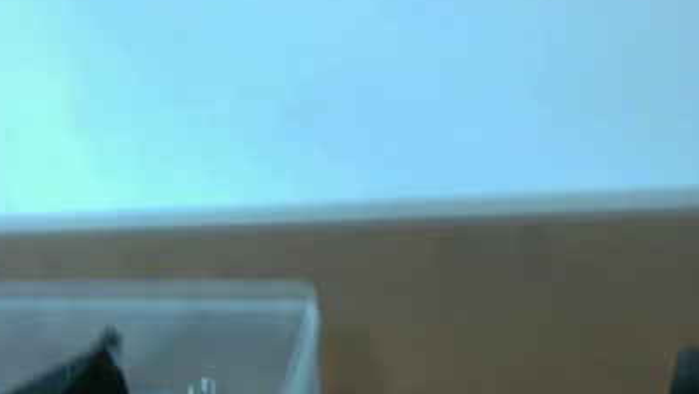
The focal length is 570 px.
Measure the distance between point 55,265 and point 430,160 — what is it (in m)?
0.447

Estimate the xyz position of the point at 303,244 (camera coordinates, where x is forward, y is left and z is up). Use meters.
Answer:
(0.654, 0.050, -0.054)

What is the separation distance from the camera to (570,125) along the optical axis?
0.598 m

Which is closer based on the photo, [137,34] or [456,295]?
[456,295]

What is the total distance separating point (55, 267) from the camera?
67.8cm

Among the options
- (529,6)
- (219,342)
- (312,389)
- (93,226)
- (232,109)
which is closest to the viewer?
(312,389)

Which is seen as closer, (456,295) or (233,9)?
(456,295)

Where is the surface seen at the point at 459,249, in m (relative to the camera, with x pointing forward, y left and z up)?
(0.602, -0.119, -0.056)

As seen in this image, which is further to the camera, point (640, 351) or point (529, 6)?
point (529, 6)

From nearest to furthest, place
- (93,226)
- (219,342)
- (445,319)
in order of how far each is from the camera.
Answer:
(219,342)
(445,319)
(93,226)

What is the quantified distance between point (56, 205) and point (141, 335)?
406 mm

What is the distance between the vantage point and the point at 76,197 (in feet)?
2.394

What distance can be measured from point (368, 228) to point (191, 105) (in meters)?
0.243

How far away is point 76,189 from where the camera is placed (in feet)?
2.375

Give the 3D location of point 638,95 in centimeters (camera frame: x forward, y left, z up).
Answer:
(57.4, -30.5, 10.7)

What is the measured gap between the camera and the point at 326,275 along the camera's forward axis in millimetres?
593

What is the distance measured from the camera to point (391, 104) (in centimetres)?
61.5

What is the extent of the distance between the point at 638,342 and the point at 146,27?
56.4 cm

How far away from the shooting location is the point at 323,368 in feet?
1.547

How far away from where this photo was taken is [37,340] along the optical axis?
1.414 ft

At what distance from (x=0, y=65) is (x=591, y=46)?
2.108 feet

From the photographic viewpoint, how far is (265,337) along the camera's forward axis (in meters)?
0.394

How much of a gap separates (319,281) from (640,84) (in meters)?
0.389
